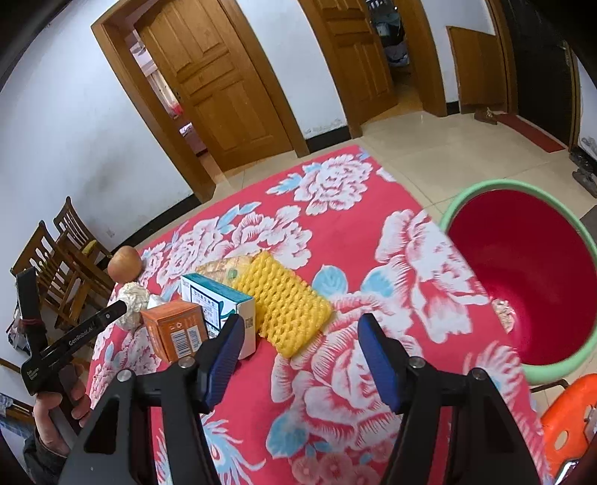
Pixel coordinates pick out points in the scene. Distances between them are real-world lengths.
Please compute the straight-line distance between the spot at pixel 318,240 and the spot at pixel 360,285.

70 millimetres.

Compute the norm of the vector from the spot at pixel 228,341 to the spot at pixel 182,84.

2189 millimetres.

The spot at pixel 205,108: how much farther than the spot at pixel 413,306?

1374 millimetres.

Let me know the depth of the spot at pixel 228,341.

93 millimetres.

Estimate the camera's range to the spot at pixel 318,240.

230 millimetres.

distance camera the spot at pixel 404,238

192 millimetres.

